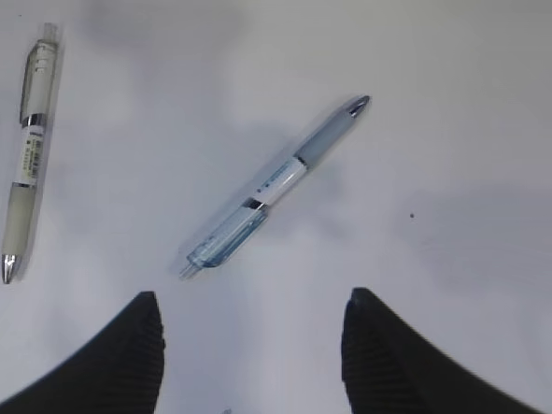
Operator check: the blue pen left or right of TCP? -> right
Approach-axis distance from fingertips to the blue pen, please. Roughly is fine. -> 13 cm
